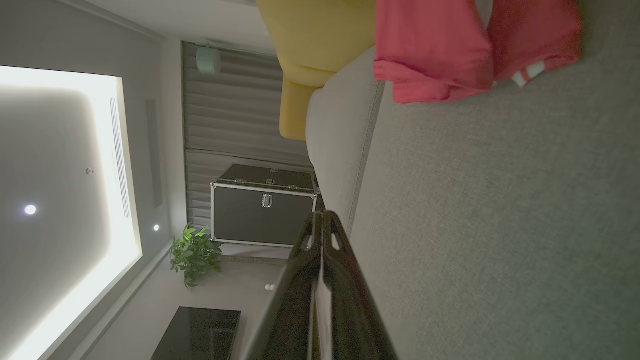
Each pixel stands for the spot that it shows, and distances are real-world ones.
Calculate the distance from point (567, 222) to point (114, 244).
Between point (567, 222) and point (114, 244), the distance is 3.93 m.
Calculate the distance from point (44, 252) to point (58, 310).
Between point (44, 252) and point (58, 310), the distance is 0.64 m.
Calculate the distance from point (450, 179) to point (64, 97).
Between point (450, 179) and point (64, 97), the distance is 3.13 m.
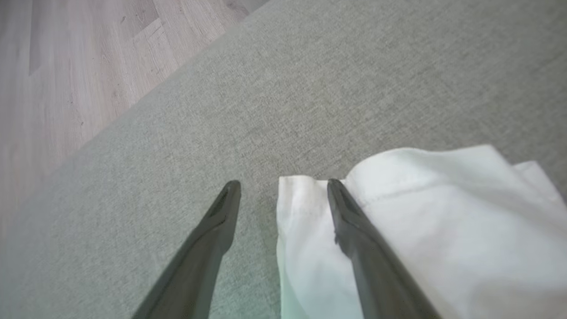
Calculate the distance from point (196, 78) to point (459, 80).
Between point (196, 78) and point (459, 80), the distance is 0.17 m.
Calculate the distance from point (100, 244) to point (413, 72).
Between point (100, 244) and point (413, 72), the distance is 0.22 m.
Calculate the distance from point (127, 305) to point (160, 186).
Between point (127, 305) and point (160, 186), the distance is 0.07 m.
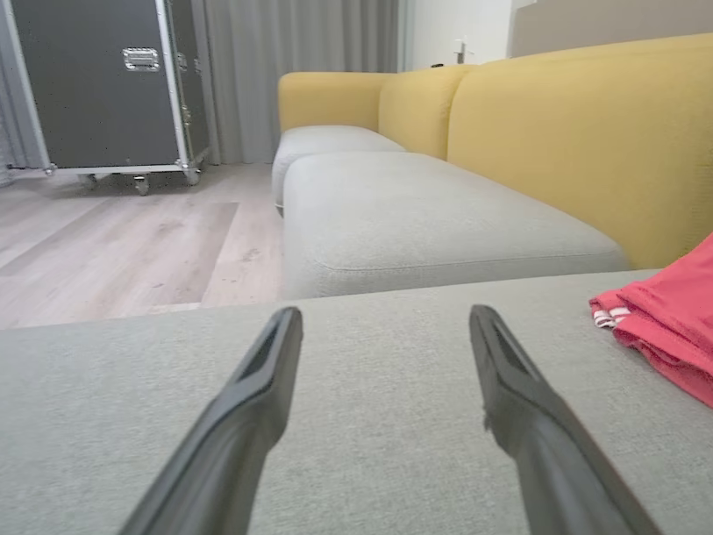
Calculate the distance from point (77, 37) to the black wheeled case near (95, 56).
Between point (77, 37) and the black wheeled case near (95, 56), the distance is 0.11 m.
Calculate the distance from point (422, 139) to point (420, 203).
Between point (422, 139) and point (420, 203), the distance is 1.13 m.
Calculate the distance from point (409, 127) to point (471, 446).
Between point (409, 127) and point (471, 446), the distance is 1.96 m.
